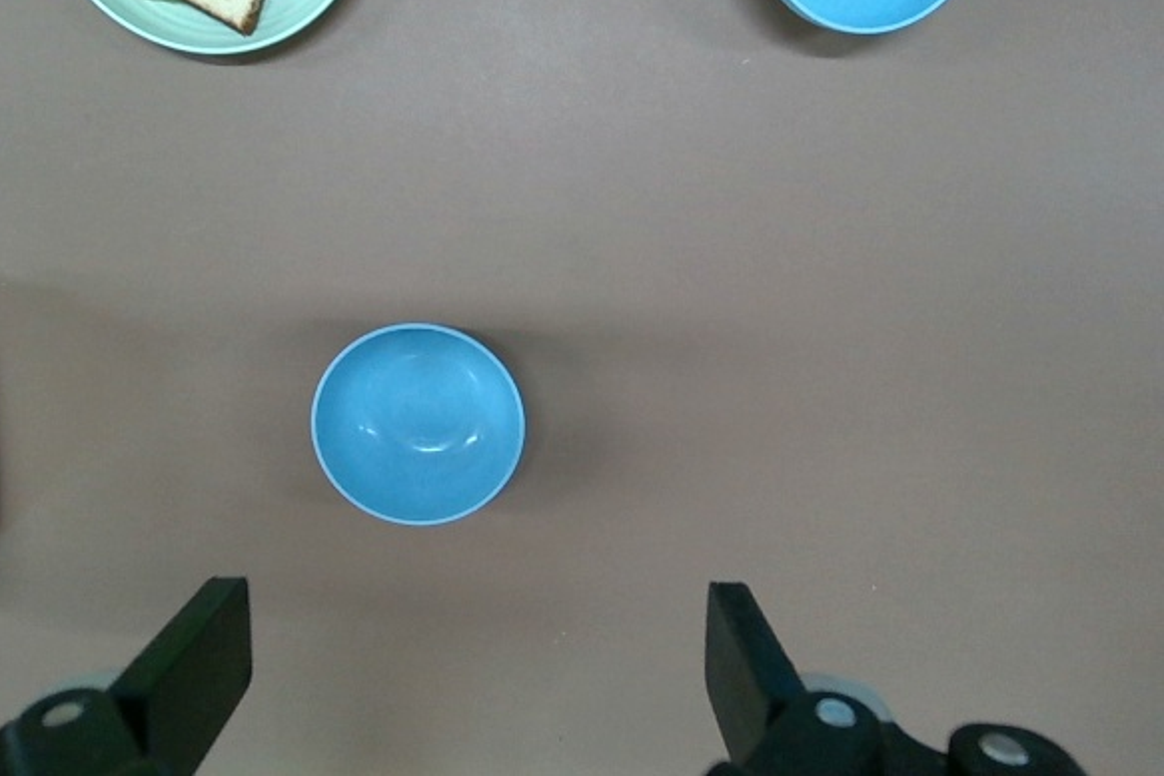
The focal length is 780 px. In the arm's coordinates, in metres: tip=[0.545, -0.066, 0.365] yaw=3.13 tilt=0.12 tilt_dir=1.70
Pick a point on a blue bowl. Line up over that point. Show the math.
Blue bowl: at (416, 421)
Spot straight below the gripper: (506, 283)
Gap right in the image ≈ -0.065 m
Gap up in the image ≈ -0.094 m
Image right, in the arm's axes = (cos(yaw), sin(yaw)) = (cos(3.13), sin(3.13)) = (-1.000, 0.012)
Image up, in the arm's axes = (-sin(yaw), cos(yaw)) = (-0.012, -1.000)
Move = gap right · image right + gap up · image up = -0.065 · (-1.000, 0.012) + (-0.094) · (-0.012, -1.000) = (0.066, 0.093) m
New position = tip + move = (0.545, -0.066) + (0.066, 0.093) = (0.611, 0.027) m
Distance to move = √(0.066² + 0.093²) = 0.114 m
Lined up already (within 0.02 m)? 0.114 ≥ 0.02, so no
